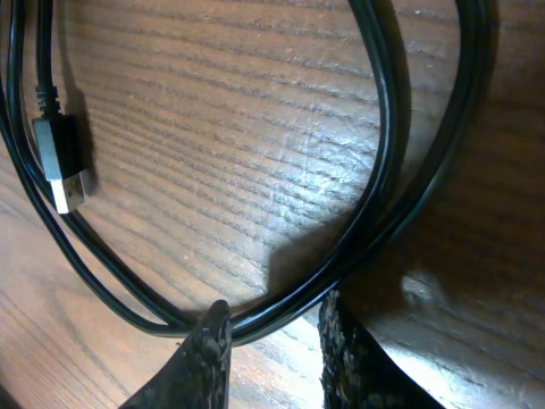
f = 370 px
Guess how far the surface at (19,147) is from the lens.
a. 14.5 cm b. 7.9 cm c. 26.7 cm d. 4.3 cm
a.
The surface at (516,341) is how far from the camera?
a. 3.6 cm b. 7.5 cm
b.
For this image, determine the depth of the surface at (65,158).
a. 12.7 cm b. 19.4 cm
a.
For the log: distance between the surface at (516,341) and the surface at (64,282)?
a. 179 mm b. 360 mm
a.
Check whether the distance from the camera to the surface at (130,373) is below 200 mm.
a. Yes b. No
a.
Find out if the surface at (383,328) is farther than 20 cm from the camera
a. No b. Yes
a.
